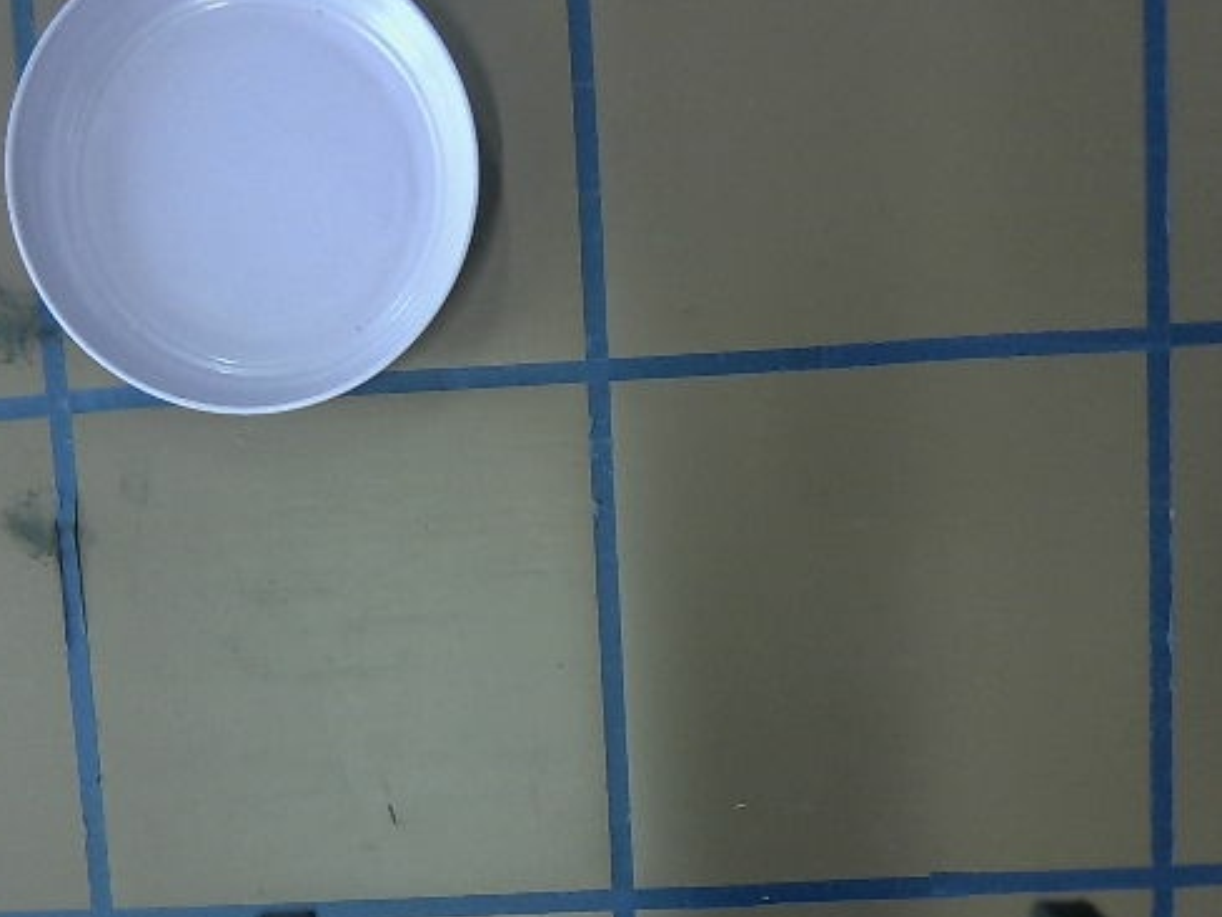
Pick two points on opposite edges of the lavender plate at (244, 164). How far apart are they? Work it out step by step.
Actual size ≈ 20.0 cm
Edges: (3, 170), (479, 170)
Apparent size = 479 - 3 = 476 px
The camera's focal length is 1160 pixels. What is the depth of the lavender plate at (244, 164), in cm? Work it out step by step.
Depth = focal length * actual size / apparent size = 1160 * 20.0 / 476 = 48.7 cm
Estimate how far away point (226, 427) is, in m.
0.516
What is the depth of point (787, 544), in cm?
51.1
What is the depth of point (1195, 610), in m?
0.507
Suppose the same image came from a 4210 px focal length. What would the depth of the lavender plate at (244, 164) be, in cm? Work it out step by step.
Depth = focal length * actual size / apparent size = 4210 * 20.0 / 476 = 176.9 cm
